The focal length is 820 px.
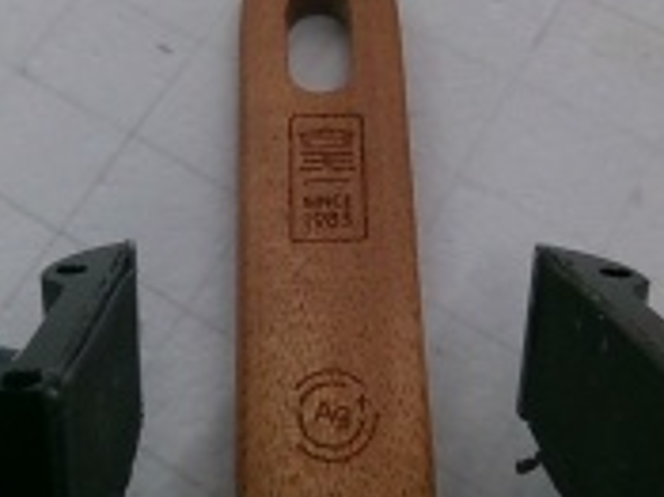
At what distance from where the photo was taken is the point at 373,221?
11.7 cm

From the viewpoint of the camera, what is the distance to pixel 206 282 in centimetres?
12.1

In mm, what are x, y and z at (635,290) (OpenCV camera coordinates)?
(31, 4, 89)

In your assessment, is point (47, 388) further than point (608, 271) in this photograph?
No

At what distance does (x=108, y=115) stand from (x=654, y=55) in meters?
0.088

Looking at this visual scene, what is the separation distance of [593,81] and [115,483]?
0.097m

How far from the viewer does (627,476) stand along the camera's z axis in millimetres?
77

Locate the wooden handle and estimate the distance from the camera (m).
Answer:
[324,286], 0.113 m

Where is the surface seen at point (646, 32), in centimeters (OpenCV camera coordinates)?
(5.0, -3.5, 13.9)

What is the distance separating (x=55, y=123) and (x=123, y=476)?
0.224 feet

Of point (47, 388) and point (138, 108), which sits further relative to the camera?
point (138, 108)

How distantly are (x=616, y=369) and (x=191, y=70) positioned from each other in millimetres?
84

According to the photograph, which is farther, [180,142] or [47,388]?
[180,142]

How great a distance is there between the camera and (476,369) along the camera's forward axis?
118 mm

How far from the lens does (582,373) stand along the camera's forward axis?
8.6cm

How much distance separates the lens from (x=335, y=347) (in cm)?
11.0

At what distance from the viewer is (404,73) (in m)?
0.128

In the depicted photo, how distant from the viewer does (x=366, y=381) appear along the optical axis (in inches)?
4.28
